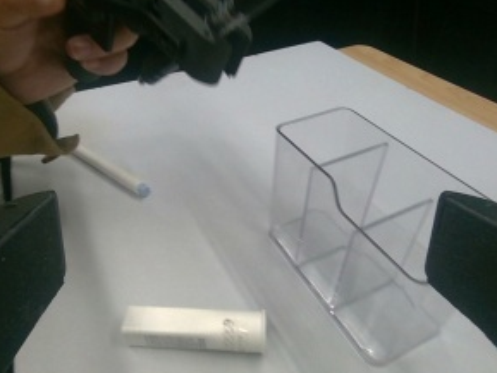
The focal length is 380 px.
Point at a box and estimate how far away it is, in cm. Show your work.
Location: (358, 188)
Opposite edges: (315, 296), (410, 149)
Span in pixels = √((410 - 315)² + (296 - 149)²) = 175 px
Real span ≈ 11.6 cm
Distance = focal length · real span / span in pixels = 380 · 11.6 / 175 = 25.2 cm
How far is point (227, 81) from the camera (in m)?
0.535
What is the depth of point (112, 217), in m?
0.333
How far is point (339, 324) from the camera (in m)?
0.245
